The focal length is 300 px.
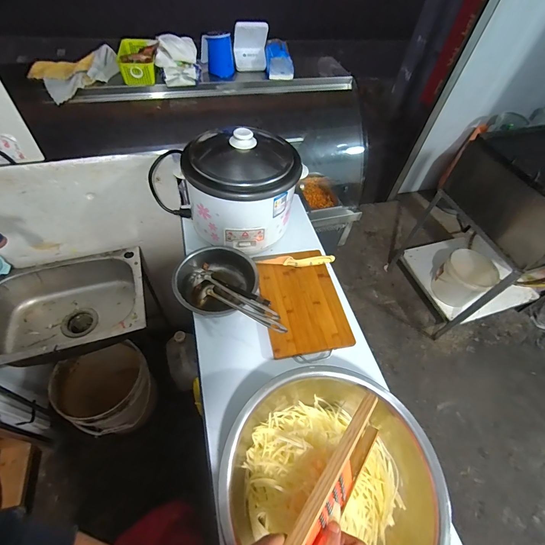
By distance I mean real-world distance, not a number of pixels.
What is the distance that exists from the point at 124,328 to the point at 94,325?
0.249m

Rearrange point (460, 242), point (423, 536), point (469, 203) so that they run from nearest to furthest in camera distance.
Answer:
point (423, 536) < point (469, 203) < point (460, 242)

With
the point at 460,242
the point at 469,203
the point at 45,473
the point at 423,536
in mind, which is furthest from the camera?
the point at 460,242

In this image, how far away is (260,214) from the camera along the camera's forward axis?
0.749 m

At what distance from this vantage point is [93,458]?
1201 mm

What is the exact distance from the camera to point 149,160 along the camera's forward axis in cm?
83.4

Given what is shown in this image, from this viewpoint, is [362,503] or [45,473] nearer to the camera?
[362,503]

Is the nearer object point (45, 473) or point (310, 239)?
point (310, 239)

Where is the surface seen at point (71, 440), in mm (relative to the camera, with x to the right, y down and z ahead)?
(-781, 655, 1177)

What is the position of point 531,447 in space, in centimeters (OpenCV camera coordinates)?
(120.3, 81.2, 140.5)

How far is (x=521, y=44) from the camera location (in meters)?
1.695

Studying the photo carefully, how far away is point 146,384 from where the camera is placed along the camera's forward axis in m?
1.111

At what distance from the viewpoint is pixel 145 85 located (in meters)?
0.988

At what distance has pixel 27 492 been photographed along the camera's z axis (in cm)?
107.2

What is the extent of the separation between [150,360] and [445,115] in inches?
87.29

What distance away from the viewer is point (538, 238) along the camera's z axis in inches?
43.38

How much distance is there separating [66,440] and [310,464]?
45.07 inches

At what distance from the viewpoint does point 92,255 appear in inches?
40.29

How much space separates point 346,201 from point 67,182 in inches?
41.64

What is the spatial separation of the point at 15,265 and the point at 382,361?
1.550 metres

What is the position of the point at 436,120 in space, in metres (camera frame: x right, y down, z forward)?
(1.042, -0.969, 1.925)

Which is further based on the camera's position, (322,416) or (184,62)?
(184,62)

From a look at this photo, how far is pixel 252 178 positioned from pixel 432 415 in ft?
4.515
